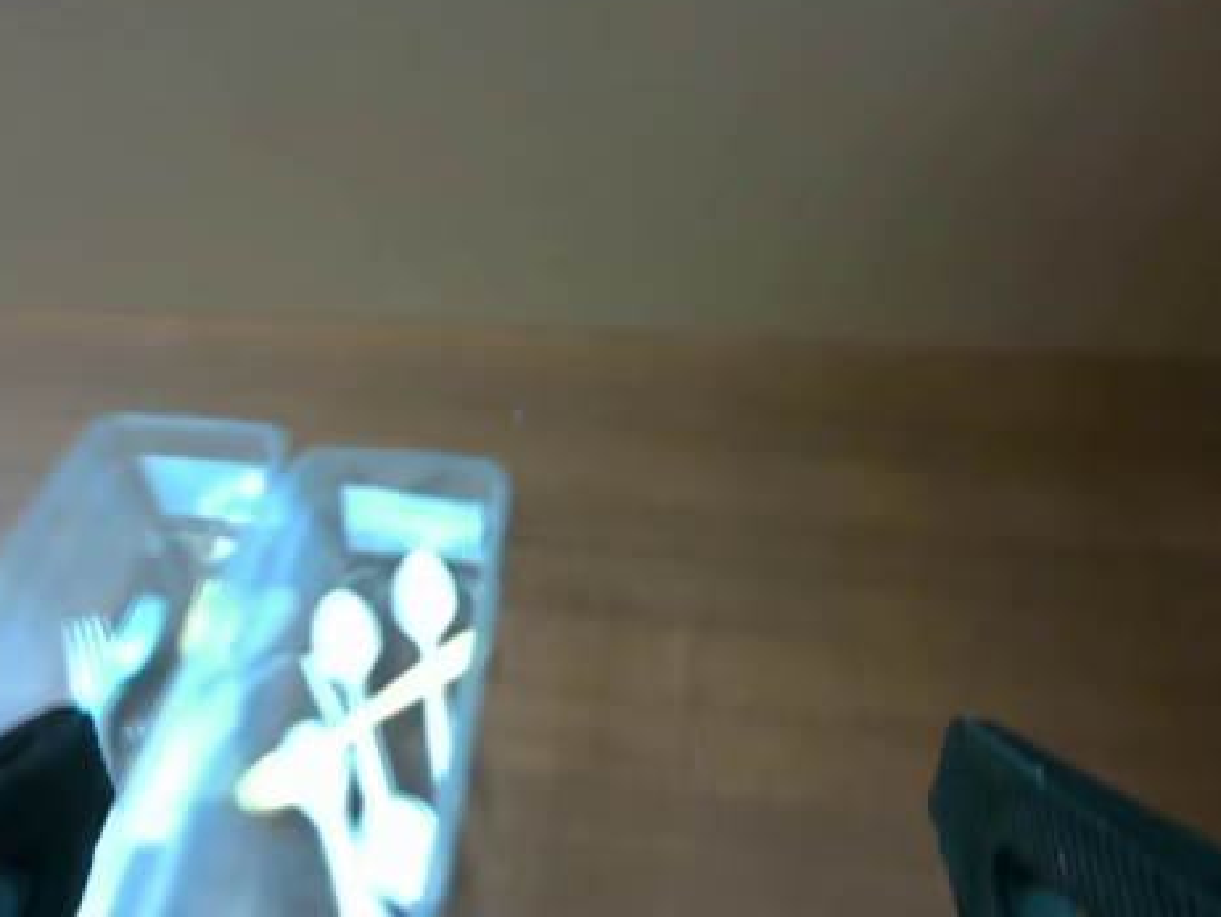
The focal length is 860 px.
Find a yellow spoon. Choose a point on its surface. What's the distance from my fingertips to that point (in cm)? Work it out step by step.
Where the fingertips would meet: at (516, 753), depth ~ 9.5 cm
Yellow spoon: at (265, 788), depth ~ 45.3 cm
Forward = object depth - fingertip depth = 45.3 - 9.5 = 35.8 cm
Right of the fingertips ~ -13.4 cm
Down from the fingertips ~ 15.1 cm
Distance = sqrt(forward**2 + right**2 + down**2) = sqrt(35.8**2 + (-13.4)**2 + 15.1**2) = 41.1 cm
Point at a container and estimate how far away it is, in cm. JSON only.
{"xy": [363, 503], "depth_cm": 53.7}
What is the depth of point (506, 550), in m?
0.57
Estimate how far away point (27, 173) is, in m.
0.68
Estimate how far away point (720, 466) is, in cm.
61.9
